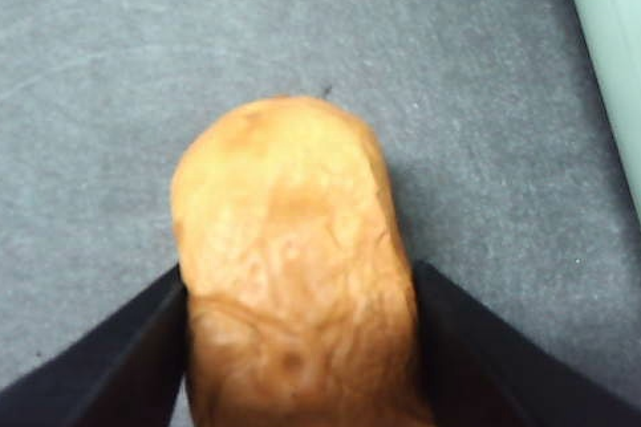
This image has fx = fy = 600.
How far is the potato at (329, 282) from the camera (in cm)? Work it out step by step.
Actual size ≈ 4.0 cm
Edge pixels: (189, 306), (412, 269)
Size in the image = sqrt((412 - 189)^2 + (306 - 269)^2) = 226 px
Distance = focal length * actual size / size in the image = 600 * 4.0 / 226 = 10.6 cm
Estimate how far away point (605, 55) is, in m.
0.149
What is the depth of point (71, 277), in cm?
15.2
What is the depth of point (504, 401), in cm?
7.6
